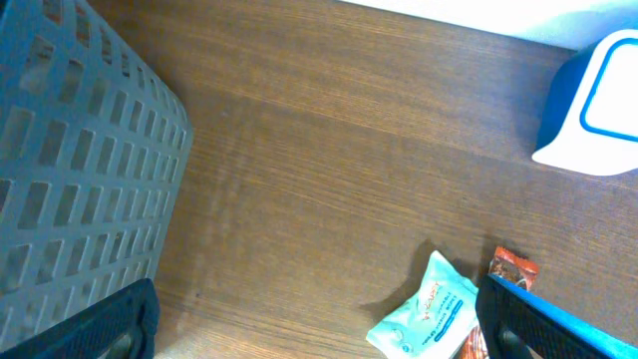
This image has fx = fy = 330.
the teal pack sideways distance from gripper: Right by 11.1 centimetres
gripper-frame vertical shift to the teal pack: Down by 21.9 centimetres
